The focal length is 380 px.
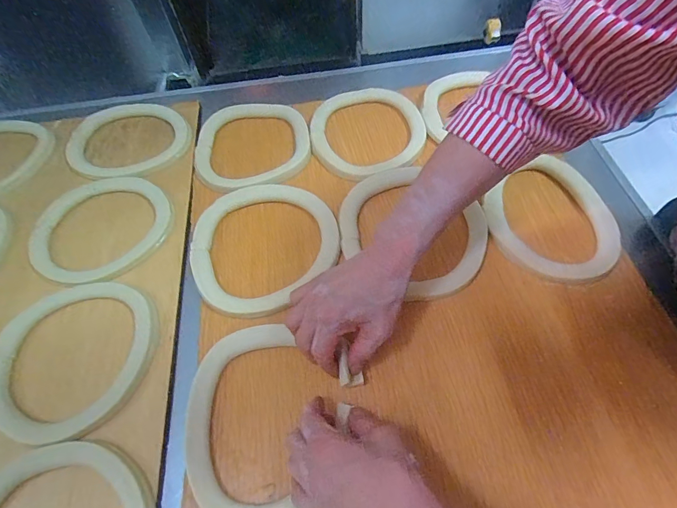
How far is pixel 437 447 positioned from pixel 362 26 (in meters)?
2.126

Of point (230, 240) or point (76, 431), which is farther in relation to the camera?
point (230, 240)

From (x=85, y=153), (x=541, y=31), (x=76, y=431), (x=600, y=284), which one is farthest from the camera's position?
(x=85, y=153)

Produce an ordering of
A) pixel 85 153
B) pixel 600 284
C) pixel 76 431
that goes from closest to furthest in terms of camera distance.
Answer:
pixel 76 431, pixel 600 284, pixel 85 153

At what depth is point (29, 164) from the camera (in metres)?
0.567

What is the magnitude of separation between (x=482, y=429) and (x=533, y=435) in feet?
0.149

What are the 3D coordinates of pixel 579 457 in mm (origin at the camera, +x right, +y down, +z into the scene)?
(215, 181, 337)

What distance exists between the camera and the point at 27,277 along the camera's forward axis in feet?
1.523

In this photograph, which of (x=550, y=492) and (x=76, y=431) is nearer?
(x=550, y=492)

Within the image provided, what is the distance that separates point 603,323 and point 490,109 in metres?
0.259

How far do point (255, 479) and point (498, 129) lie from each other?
0.370 metres

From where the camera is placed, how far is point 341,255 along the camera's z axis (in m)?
0.450

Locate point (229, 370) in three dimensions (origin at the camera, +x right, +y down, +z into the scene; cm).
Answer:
(-11.1, 11.9, 38.5)

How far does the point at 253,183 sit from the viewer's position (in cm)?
50.8

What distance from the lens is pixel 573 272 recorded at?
1.372ft

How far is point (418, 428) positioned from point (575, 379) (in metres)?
0.164

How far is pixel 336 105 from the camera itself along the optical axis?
1.972 ft

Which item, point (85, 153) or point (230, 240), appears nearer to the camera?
point (230, 240)

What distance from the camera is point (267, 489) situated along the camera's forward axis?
33.2cm

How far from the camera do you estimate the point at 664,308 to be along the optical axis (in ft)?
1.306

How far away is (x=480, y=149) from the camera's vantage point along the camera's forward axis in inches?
12.65

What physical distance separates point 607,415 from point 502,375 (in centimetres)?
9.6

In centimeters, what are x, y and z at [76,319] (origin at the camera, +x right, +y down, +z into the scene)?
(-29.6, 7.3, 42.6)
